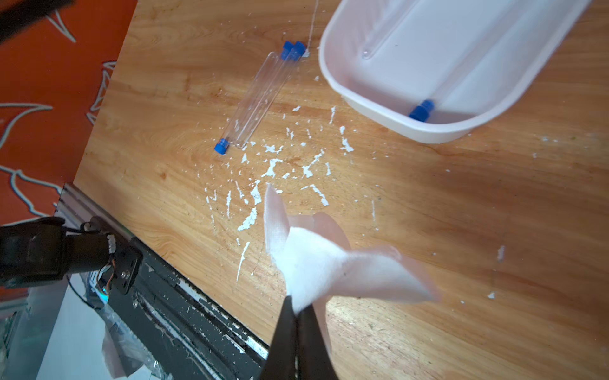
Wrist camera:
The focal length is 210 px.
measured depth of the loose test tube at 260,95:
31.5 cm
viewer distance to the table at 461,203:
19.3 cm
measured depth of the surface at 446,153:
20.5 cm
depth order the surface at 273,64 vs the surface at 390,93 - farther:
the surface at 273,64
the surface at 477,324 range from camera:
17.6 cm
viewer distance to the surface at 147,261:
37.1 cm
the table at 461,203 / the loose test tube at 260,95 distance:
27.6 cm
closest to lens, the surface at 478,318 or the surface at 135,253:
the surface at 478,318
